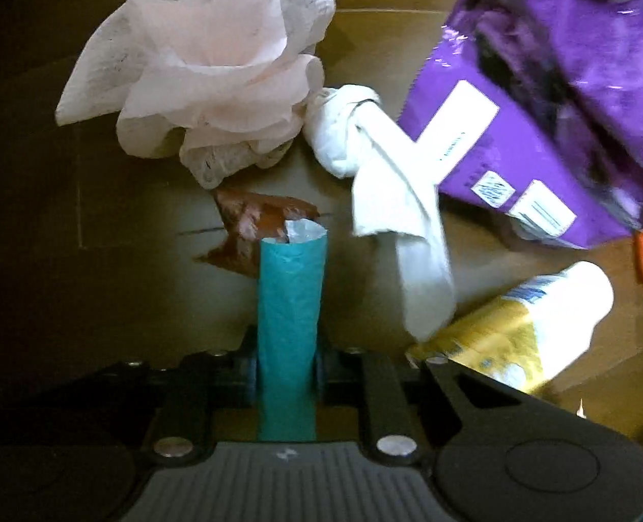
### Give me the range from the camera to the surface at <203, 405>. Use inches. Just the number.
2.9

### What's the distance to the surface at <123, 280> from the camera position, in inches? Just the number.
7.2

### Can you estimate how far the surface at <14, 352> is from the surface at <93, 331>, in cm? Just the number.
6.2

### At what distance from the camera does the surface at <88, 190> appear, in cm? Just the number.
18.1

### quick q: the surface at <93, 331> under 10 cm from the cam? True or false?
False

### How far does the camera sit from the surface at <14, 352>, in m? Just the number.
0.169

